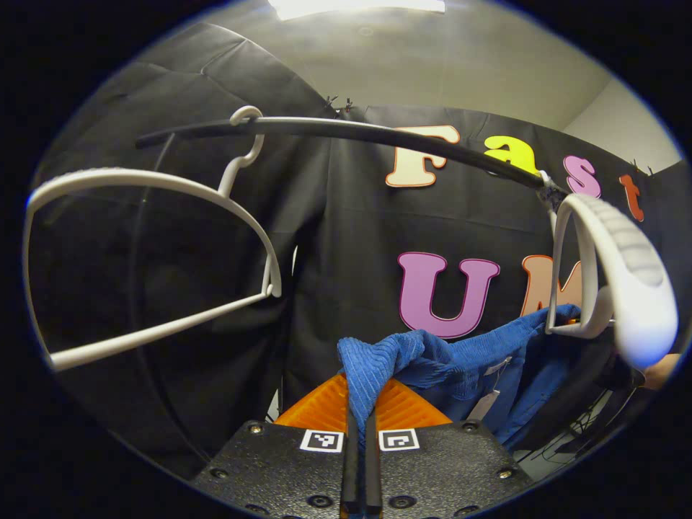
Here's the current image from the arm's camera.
<question>From where this photo was taken, how far away is the point at (x=404, y=156)? Tell me briefly.</question>
<answer>67.3 cm, roughly.</answer>
<question>does the point at (x=369, y=244) sit closer to the lens than the point at (x=268, y=121) does</question>
<answer>nope</answer>
<question>What is the distance between the point at (x=442, y=238) and the point at (x=194, y=221), measured point to point? Tell me briefly.</question>
<answer>Somewhere around 61.6 cm.</answer>
<question>farther from camera: the point at (x=194, y=221) than the point at (x=349, y=252)?</question>
<answer>nope</answer>
<question>How far away does the point at (x=442, y=238) sit from the point where this was shot? Tell me briefly.</question>
<answer>60.1 cm or so.</answer>
<question>Please verify whether the lens is less than 40 cm from the point at (x=369, y=340).</question>
<answer>nope</answer>
<question>How long would a straight line from the point at (x=268, y=121) to the point at (x=349, y=252) be? Answer in a sentence.</question>
<answer>That's roughly 56.7 cm.</answer>
